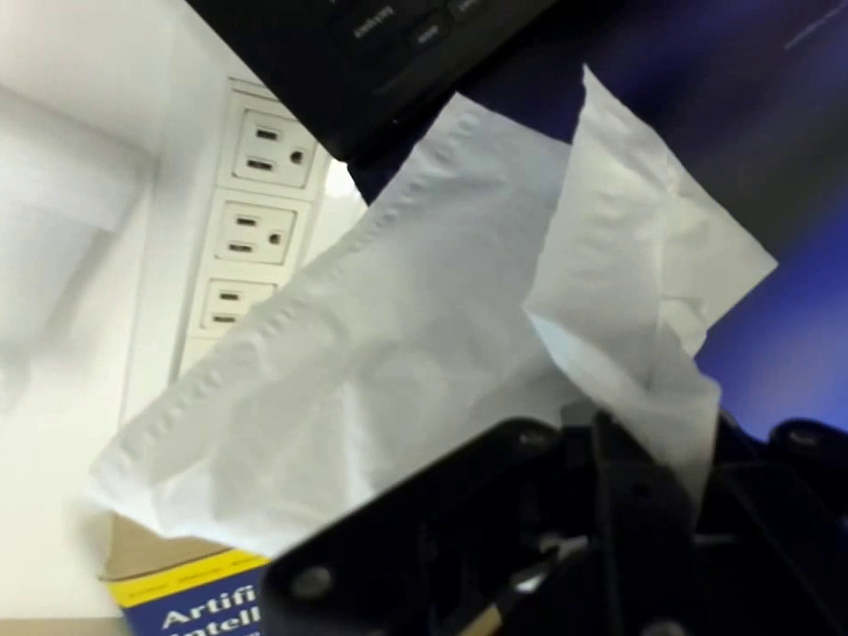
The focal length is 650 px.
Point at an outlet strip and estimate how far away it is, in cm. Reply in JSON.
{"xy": [275, 160], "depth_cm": 24.6}
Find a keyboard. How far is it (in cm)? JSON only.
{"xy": [358, 60], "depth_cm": 22.3}
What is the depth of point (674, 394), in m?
0.135
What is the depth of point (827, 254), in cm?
17.6
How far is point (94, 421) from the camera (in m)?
0.288
